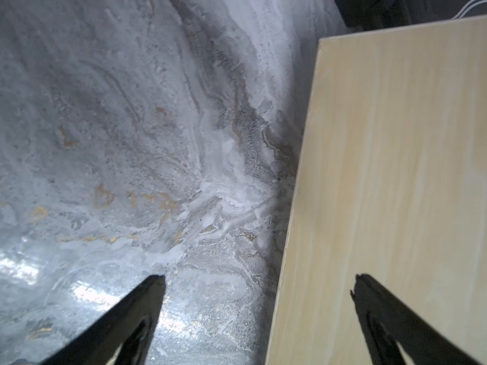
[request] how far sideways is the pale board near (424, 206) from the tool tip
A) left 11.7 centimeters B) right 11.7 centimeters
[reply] B
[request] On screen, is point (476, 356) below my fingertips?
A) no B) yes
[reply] B
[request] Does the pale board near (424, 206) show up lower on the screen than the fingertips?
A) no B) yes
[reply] A
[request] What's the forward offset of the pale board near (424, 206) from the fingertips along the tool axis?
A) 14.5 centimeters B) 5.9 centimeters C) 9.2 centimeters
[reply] B
